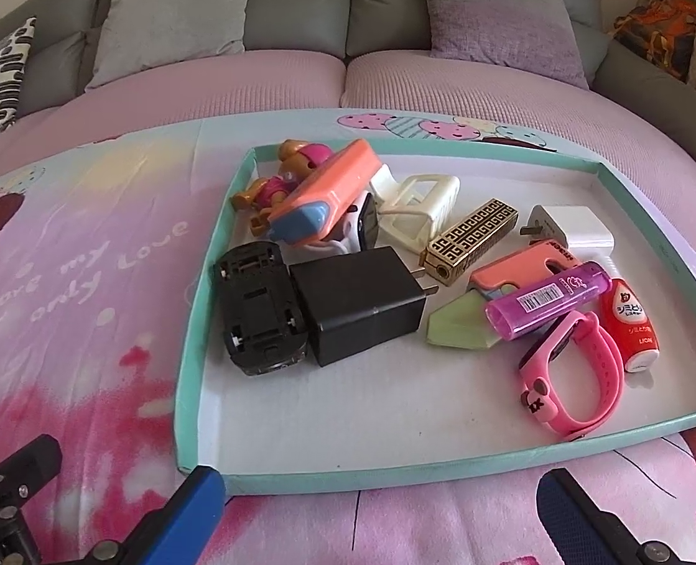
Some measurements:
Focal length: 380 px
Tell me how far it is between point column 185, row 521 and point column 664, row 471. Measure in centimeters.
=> 20.0 cm.
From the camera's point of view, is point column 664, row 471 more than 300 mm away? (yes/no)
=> No.
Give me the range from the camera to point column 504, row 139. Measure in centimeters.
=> 35.9 cm.
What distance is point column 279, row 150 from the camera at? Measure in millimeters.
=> 242 mm.
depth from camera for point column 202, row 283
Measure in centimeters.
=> 17.0 cm.
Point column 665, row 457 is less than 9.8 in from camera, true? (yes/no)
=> Yes.
